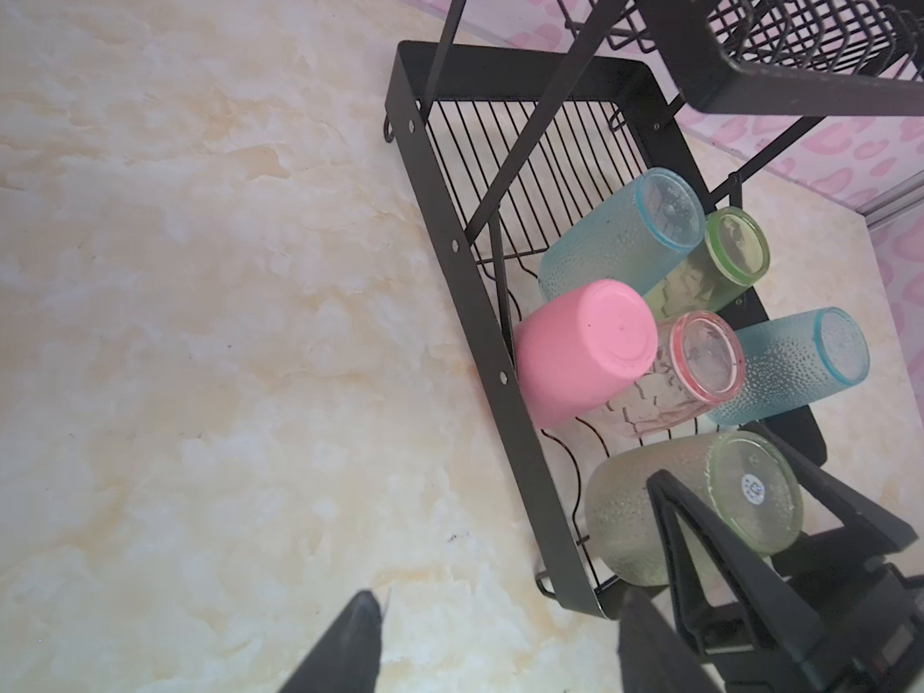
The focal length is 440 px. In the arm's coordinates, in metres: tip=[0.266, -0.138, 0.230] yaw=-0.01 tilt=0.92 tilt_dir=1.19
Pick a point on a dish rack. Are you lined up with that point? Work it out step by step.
Dish rack: at (477, 311)
Where the gripper would land if it went straight down: (353, 568)
Offset right in the image ≈ 0.059 m
Offset up in the image ≈ 0.156 m
Image right, in the arm's axes = (cos(yaw), sin(yaw)) = (cos(-0.01), sin(-0.01)) = (1.000, -0.010)
Image up, in the arm's axes = (-sin(yaw), cos(yaw)) = (0.010, 1.000)
Move = offset right × image right + offset up × image up = 0.059 × (1.000, -0.010) + 0.156 × (0.010, 1.000) = (0.061, 0.155) m
New position = tip + move = (0.266, -0.138) + (0.061, 0.155) = (0.327, 0.017) m
Length of the move = √(0.061² + 0.155²) = 0.167 m
Lined up (within 0.02 m)? 0.167 ≥ 0.02, so no
